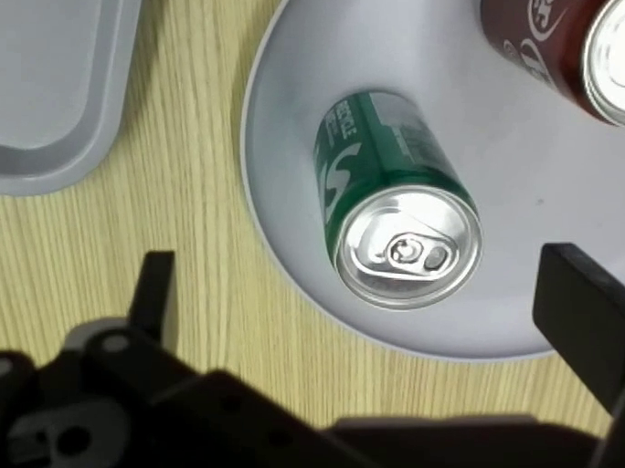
Q: Estimate the distance between the camera and point (318, 121).
A: 33.2 cm
Q: What's the z-distance of the red can @ (556, 14) from the camera?
A: 23.5 cm
Q: Depth difference? point (45, 349) vs. the green can @ (409, 246).
A: 15.1 cm
Q: Now find how far point (545, 87) is from the green can @ (409, 246).
A: 14.0 cm
